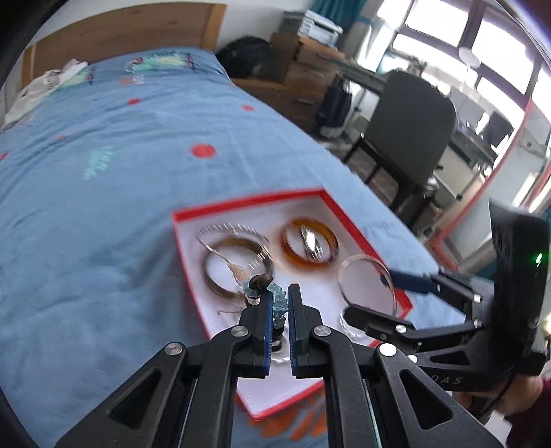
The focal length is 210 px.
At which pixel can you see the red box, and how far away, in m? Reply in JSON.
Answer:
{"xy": [248, 202], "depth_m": 0.242}

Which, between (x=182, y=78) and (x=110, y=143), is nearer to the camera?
(x=110, y=143)

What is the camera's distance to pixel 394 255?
30.3cm

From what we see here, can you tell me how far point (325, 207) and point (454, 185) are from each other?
1.398 m

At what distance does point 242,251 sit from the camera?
235 mm

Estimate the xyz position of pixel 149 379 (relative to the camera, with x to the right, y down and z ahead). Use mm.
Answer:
(-41, 45, 45)

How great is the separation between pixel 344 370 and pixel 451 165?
5.207 feet

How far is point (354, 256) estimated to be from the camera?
27.1cm

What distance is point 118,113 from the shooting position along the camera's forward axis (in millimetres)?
359

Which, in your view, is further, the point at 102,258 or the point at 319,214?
the point at 319,214

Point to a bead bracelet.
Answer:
(280, 304)

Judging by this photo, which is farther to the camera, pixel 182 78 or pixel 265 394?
pixel 182 78

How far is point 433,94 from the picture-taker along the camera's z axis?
531 mm

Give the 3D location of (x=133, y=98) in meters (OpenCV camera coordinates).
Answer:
(-0.450, -0.420, 0.433)

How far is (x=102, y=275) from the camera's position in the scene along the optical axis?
0.161 metres

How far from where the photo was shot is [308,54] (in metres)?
1.075

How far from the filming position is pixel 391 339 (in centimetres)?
11.2

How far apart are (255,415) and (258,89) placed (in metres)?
1.597

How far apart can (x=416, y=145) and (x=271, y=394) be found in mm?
968
